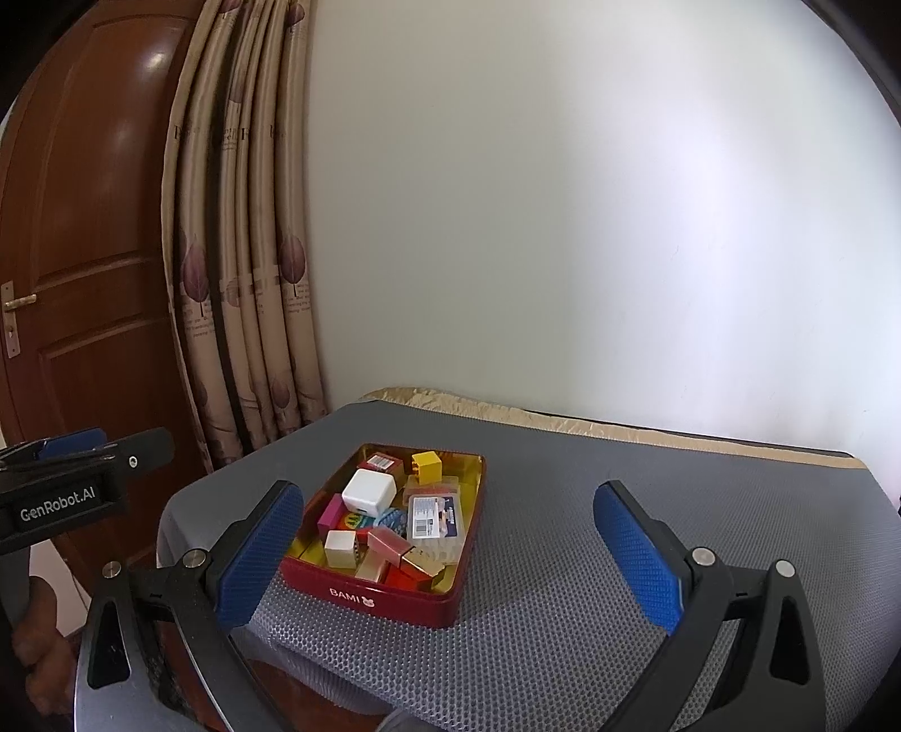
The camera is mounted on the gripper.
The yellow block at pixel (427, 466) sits 41.0 cm from the camera.
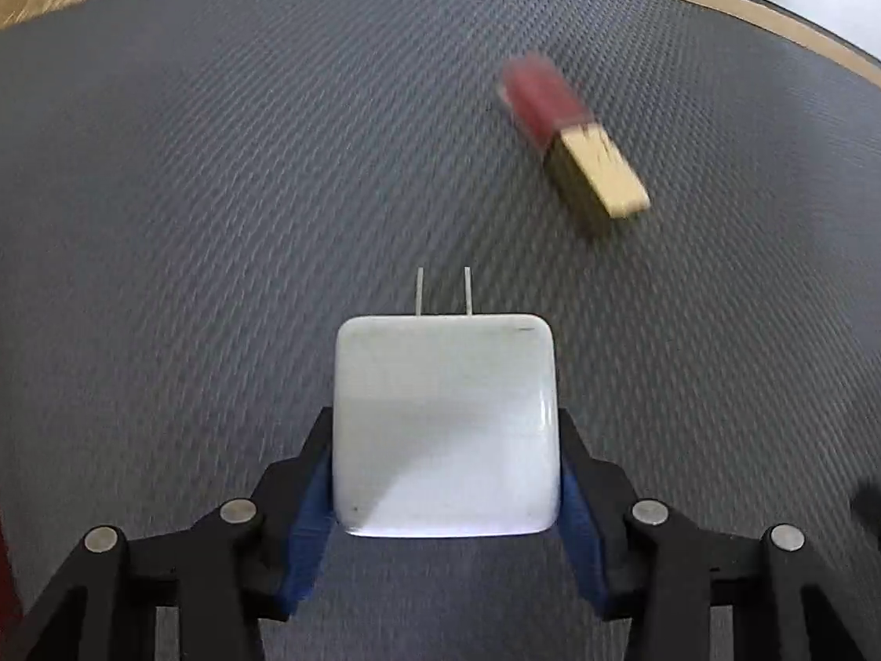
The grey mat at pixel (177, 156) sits 16.0 cm from the camera.
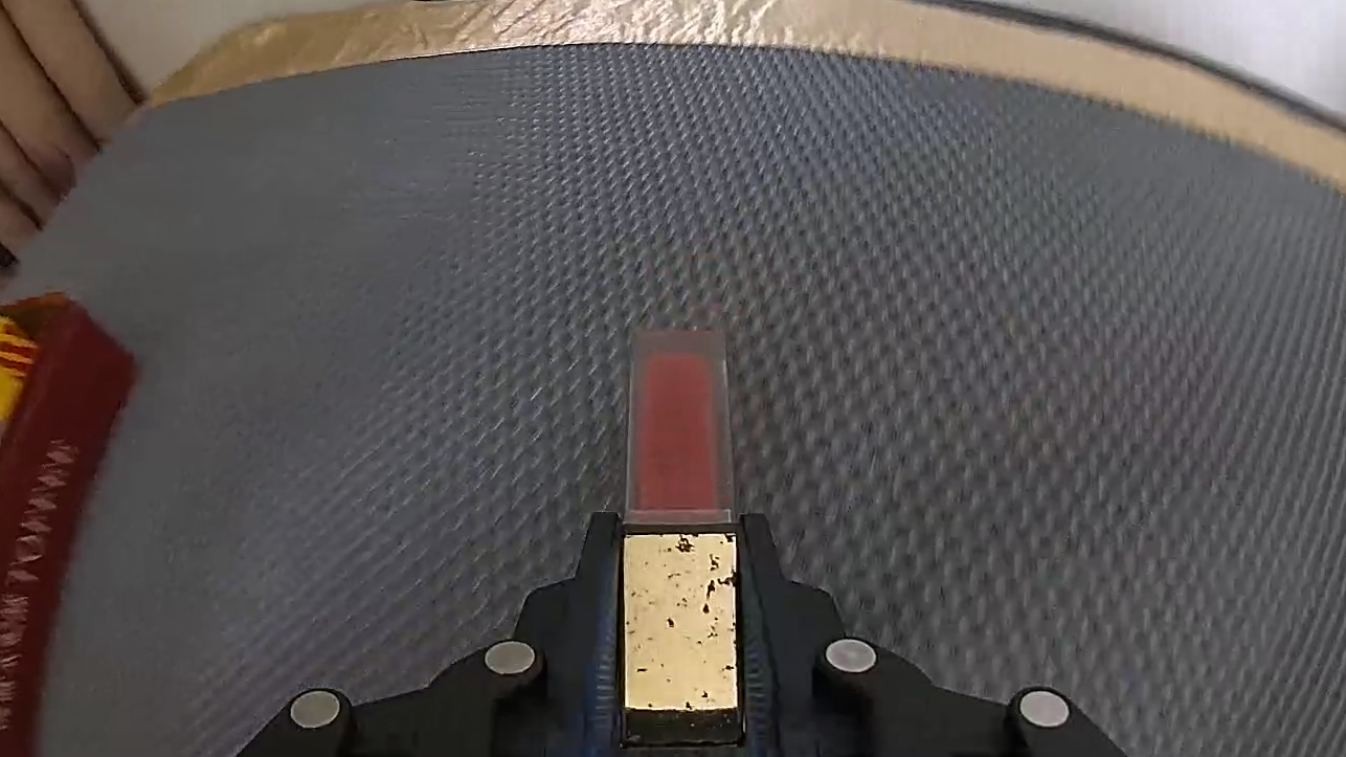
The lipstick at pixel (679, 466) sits 10.7 cm from the camera.
